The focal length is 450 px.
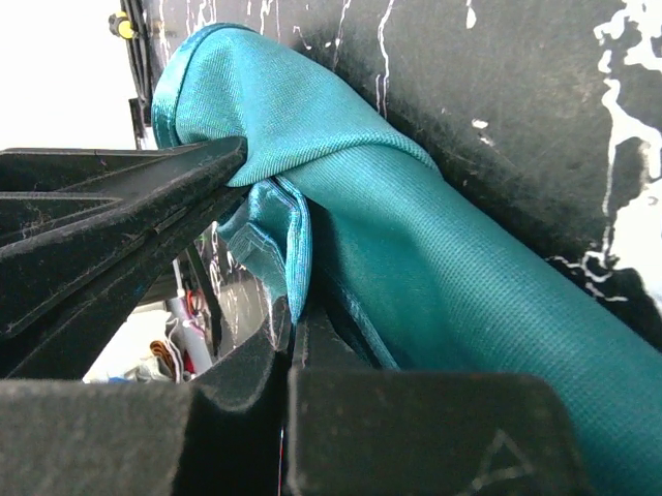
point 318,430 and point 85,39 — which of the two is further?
point 85,39

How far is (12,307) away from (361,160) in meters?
0.08

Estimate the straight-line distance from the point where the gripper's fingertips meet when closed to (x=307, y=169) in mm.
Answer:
59

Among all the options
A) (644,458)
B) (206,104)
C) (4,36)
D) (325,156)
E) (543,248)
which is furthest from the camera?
(4,36)

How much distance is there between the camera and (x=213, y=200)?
12.6 cm

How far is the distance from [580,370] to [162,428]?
5.2cm

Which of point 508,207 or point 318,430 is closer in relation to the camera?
point 318,430

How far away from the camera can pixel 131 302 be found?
11.7 cm

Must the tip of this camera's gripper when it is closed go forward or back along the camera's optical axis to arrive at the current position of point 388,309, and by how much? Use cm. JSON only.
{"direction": "back", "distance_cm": 4.9}

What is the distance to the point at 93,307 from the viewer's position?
4.33 inches

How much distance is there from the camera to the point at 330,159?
0.319ft

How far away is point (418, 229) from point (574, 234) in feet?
0.08

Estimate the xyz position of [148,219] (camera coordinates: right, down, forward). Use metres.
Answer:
(-0.046, -0.007, 0.113)

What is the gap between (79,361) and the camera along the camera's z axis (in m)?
0.11

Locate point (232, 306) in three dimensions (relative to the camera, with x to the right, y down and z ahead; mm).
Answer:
(-69, 41, 310)

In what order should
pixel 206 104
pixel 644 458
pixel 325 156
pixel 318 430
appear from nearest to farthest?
pixel 318 430 < pixel 644 458 < pixel 325 156 < pixel 206 104

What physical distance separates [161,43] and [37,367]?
313mm

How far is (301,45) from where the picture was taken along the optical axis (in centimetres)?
13.6

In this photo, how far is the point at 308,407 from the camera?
32 mm

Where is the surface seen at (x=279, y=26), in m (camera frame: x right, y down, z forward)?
(-0.017, -0.073, 0.147)

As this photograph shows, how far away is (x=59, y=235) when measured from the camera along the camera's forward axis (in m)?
0.10

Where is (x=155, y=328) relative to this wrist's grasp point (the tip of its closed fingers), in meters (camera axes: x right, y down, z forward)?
(-0.284, 0.116, 0.597)

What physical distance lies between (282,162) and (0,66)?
1.898ft

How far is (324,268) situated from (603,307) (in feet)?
0.22

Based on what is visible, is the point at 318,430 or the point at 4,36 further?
the point at 4,36

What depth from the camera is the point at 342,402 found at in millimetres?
32

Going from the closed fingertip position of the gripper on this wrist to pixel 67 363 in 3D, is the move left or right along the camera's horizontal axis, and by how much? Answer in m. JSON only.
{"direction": "left", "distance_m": 0.055}
